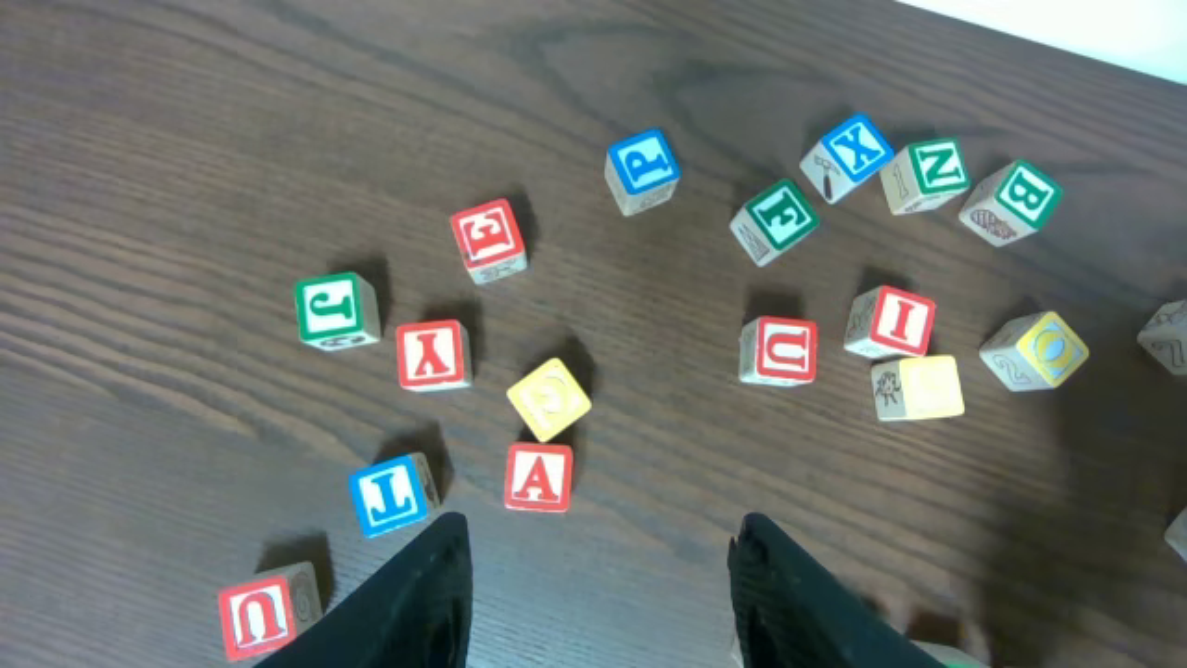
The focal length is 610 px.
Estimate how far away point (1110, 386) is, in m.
0.334
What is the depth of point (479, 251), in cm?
29.5
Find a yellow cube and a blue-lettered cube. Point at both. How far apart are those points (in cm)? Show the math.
Yellow cube: pixel (549, 399), depth ≈ 28.5 cm
Blue-lettered cube: pixel (394, 490), depth ≈ 27.5 cm
Gap in the image plane ≈ 8.1 cm
Depth gap = 28.5 − 27.5 = 1.0 cm
Total distance = √(gap in the image plane² + depth gap²) = √(8.1² + 1.0²) = 8.2 cm
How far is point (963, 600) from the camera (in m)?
0.311
